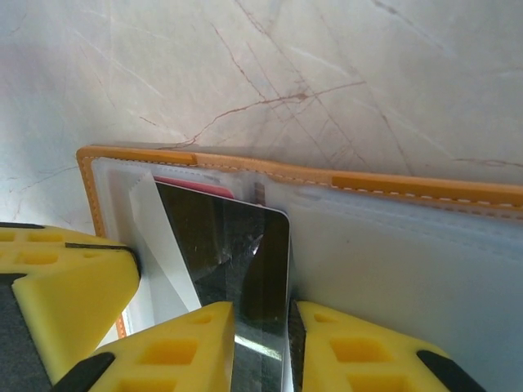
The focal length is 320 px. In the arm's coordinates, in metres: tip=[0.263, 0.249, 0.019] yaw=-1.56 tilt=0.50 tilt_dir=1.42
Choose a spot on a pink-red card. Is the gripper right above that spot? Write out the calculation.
Pink-red card: at (201, 186)
Going straight down, the gripper lands at: (262, 318)
Gap right in the picture ≈ -0.021 m
Gap up in the picture ≈ 0.036 m
Picture right, in the arm's axes = (cos(yaw), sin(yaw)) = (cos(-1.56), sin(-1.56)) = (0.011, -1.000)
Picture up, in the arm's axes = (-sin(yaw), cos(yaw)) = (1.000, 0.011)
Move = gap right * picture right + gap up * picture up = -0.021 * (0.011, -1.000) + 0.036 * (1.000, 0.011) = (0.036, 0.021) m
Goal = tip + move = (0.263, 0.249) + (0.036, 0.021) = (0.299, 0.270) m
Length of the move = sqrt(0.036^2 + 0.021^2) = 0.042 m
Lined up (within 0.02 m)? 0.042 >= 0.02, so no
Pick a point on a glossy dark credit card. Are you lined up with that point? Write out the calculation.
Glossy dark credit card: at (237, 244)
Going straight down, the gripper lands at: (262, 318)
Gap right in the picture ≈ -0.009 m
Gap up in the picture ≈ 0.021 m
Picture right, in the arm's axes = (cos(yaw), sin(yaw)) = (cos(-1.56), sin(-1.56)) = (0.011, -1.000)
Picture up, in the arm's axes = (-sin(yaw), cos(yaw)) = (1.000, 0.011)
Move = gap right * picture right + gap up * picture up = -0.009 * (0.011, -1.000) + 0.021 * (1.000, 0.011) = (0.021, 0.009) m
Goal = tip + move = (0.263, 0.249) + (0.021, 0.009) = (0.284, 0.258) m
Length of the move = sqrt(0.021^2 + 0.009^2) = 0.023 m
Lined up (within 0.02 m)? 0.023 >= 0.02, so no
